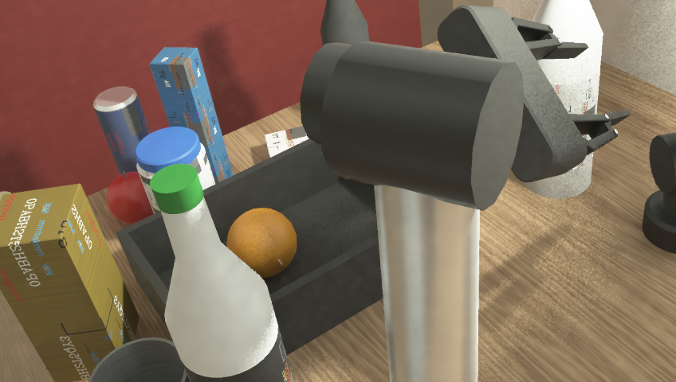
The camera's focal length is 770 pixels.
Question: Need to know how much deeper the box located at column 63, row 280 is than the bottle located at column 214, row 294. Answer in a sentence.
Answer: The additional distance from the camera to the box located at column 63, row 280, beyond the bottle located at column 214, row 294, is 6.2 inches.

Question: In this picture, how far from the camera is the can located at column 122, row 124? Answer in a sentence.
Answer: Seen from the camera, the can located at column 122, row 124 lies at a depth of 36.1 inches.

Question: In this photo, does the spot at pixel column 587, row 99 lie less than 10 inches from the point the shot was taken from?
Answer: no

Question: How far from the bottle located at column 214, row 294 is the can located at column 122, row 124? Answer in a sentence.
Answer: The distance from the can located at column 122, row 124 to the bottle located at column 214, row 294 is 18.2 inches.

Question: Find the depth of the spot at pixel column 239, row 370. Answer in a sentence.
Answer: The spot at pixel column 239, row 370 appears at a camera distance of 21.5 inches.

Question: What is the distance between the camera and the spot at pixel column 258, row 224? Answer in a sentence.
Answer: Relative to the camera, the spot at pixel column 258, row 224 sits at a depth of 31.1 inches.

